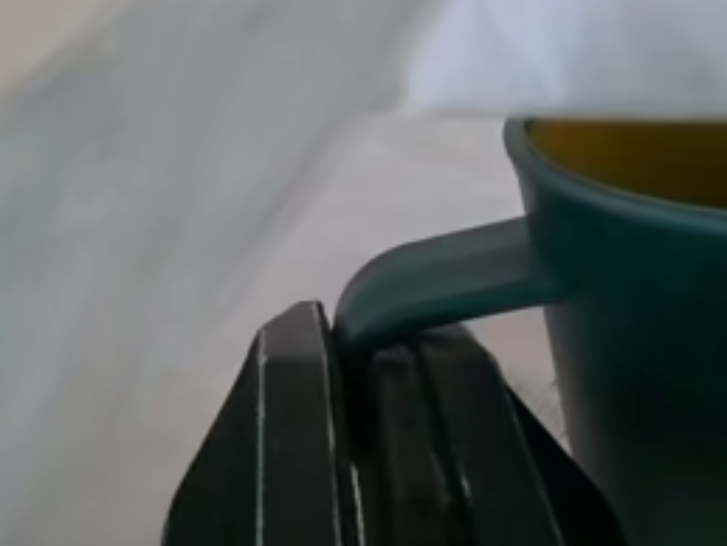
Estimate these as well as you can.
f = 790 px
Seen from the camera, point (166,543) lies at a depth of 60 millimetres.
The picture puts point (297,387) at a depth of 72 millimetres.
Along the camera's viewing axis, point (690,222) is 64 millimetres out.
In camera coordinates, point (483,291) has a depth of 80 millimetres.
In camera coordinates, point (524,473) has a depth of 67 millimetres.
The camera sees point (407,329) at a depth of 81 millimetres.
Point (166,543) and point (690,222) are 48 millimetres apart.
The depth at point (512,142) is 80 millimetres.
